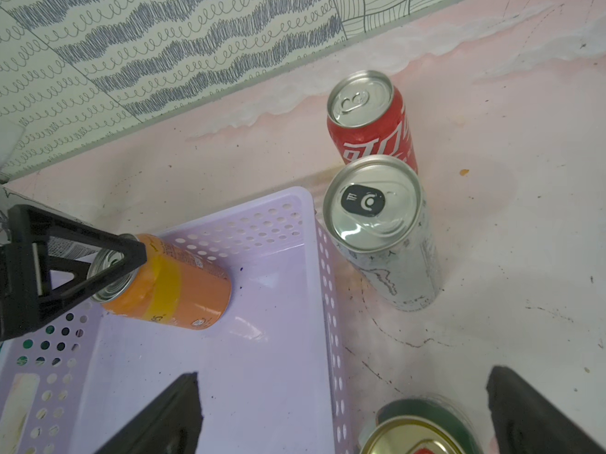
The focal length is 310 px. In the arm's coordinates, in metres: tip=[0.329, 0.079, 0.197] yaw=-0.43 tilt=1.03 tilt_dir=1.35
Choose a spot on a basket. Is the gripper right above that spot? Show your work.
Basket: at (239, 208)
Spot straight below the gripper: (392, 396)
Offset right in the image ≈ -0.131 m
Offset up in the image ≈ 0.138 m
Image right, in the arm's axes = (cos(yaw), sin(yaw)) = (cos(-0.43), sin(-0.43)) = (0.909, -0.417)
Image up, in the arm's axes = (-sin(yaw), cos(yaw)) = (0.417, 0.909)
Move = offset right × image right + offset up × image up = -0.131 × (0.909, -0.417) + 0.138 × (0.417, 0.909) = (-0.062, 0.180) m
Goal = tip + move = (0.329, 0.079) + (-0.062, 0.180) = (0.267, 0.259) m
Distance to move = √((-0.062)² + 0.180²) = 0.190 m
Lined up (within 0.02 m)? 0.190 ≥ 0.02, so no
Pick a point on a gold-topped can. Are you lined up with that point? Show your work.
Gold-topped can: at (423, 451)
Spot straight below the gripper: (392, 396)
Offset right in the image ≈ 0.014 m
Offset up in the image ≈ -0.020 m
Image right, in the arm's axes = (cos(yaw), sin(yaw)) = (cos(-0.43), sin(-0.43)) = (0.909, -0.417)
Image up, in the arm's axes = (-sin(yaw), cos(yaw)) = (0.417, 0.909)
Move = offset right × image right + offset up × image up = 0.014 × (0.909, -0.417) + (-0.020) × (0.417, 0.909) = (0.004, -0.024) m
Goal = tip + move = (0.329, 0.079) + (0.004, -0.024) = (0.333, 0.055) m
Distance to move = √(0.004² + (-0.024)²) = 0.024 m
Lined up (within 0.02 m)? 0.024 ≥ 0.02, so no
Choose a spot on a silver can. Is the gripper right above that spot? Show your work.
Silver can: at (376, 208)
Spot straight below the gripper: (392, 396)
Offset right in the image ≈ 0.006 m, ignoring height (the point only appears left of the landing spot because of the viewpoint)
Offset up in the image ≈ 0.079 m
Image right, in the arm's axes = (cos(yaw), sin(yaw)) = (cos(-0.43), sin(-0.43)) = (0.909, -0.417)
Image up, in the arm's axes = (-sin(yaw), cos(yaw)) = (0.417, 0.909)
Move = offset right × image right + offset up × image up = 0.006 × (0.909, -0.417) + 0.079 × (0.417, 0.909) = (0.038, 0.069) m
Goal = tip + move = (0.329, 0.079) + (0.038, 0.069) = (0.367, 0.148) m
Distance to move = √(0.038² + 0.069²) = 0.079 m
Lined up (within 0.02 m)? 0.079 ≥ 0.02, so no
